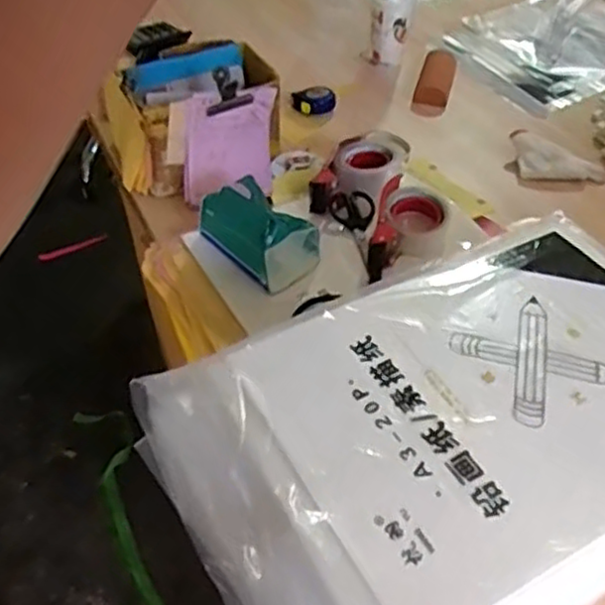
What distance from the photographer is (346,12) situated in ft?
4.422

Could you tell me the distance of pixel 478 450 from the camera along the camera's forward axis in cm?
58.2

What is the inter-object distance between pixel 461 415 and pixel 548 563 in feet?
0.440

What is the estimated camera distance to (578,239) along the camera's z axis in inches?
30.27

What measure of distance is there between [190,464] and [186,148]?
58.5 centimetres

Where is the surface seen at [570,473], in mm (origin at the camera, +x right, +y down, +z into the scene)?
(213, 136, 569)

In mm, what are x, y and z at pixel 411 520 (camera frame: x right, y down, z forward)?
(82, 164, 539)

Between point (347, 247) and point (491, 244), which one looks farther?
point (347, 247)

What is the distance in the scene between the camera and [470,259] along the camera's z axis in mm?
742

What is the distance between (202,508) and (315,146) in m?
0.771

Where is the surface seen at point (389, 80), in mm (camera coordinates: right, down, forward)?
(161, -411, 1319)

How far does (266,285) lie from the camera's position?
35.92 inches

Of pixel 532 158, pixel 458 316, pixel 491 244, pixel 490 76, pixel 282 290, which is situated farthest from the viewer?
pixel 490 76

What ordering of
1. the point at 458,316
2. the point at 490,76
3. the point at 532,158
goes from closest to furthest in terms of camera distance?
the point at 458,316
the point at 532,158
the point at 490,76

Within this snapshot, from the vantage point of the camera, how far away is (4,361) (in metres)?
1.705

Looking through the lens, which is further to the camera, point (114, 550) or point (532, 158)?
point (114, 550)

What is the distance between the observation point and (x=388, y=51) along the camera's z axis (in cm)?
134.9

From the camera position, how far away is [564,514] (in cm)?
54.6

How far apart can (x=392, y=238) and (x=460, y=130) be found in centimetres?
38.6

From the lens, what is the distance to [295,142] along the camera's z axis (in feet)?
3.894

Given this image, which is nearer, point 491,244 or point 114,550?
point 491,244

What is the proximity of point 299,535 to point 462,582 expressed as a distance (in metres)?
0.121

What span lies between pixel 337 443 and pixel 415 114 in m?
0.831
